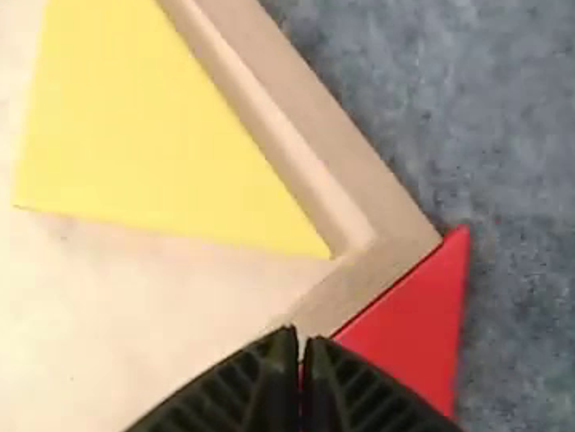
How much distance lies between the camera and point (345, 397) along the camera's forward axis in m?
0.107

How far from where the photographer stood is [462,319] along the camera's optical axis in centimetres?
16.9

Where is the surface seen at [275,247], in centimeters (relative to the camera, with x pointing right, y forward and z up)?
(-0.3, 15.8, -0.7)

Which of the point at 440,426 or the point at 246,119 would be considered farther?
the point at 246,119

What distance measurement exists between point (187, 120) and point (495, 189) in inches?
2.90

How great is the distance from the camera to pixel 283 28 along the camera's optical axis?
0.550 feet

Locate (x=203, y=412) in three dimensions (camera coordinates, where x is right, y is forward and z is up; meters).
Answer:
(-0.012, 0.102, -0.027)

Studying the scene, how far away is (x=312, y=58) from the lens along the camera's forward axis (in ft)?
0.550

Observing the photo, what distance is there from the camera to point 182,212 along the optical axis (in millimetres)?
157

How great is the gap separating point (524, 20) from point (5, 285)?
0.133 m

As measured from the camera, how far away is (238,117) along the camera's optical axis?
0.161 meters

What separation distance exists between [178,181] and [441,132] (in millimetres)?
62

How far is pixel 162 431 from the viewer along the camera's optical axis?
0.317 feet

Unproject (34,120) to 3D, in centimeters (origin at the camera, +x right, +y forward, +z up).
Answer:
(-5.2, 15.5, 2.0)

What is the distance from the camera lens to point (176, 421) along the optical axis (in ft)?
0.324

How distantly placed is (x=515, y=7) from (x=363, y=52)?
3.8cm

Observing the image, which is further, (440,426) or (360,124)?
(360,124)

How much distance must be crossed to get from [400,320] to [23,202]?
0.084m

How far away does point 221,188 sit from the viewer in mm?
158

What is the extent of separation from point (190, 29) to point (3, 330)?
0.256 ft
